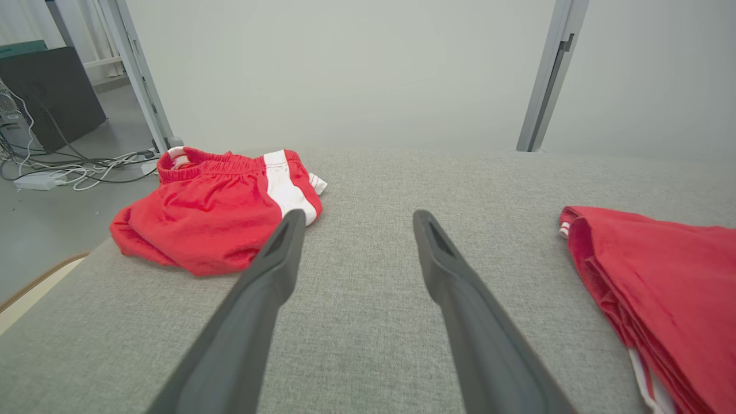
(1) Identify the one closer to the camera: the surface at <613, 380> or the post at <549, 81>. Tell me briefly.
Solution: The surface at <613, 380>, it seems.
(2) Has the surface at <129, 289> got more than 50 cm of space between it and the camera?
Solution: no
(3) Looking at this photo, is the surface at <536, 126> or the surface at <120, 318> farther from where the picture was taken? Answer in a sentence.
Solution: The surface at <536, 126> lies farther out.
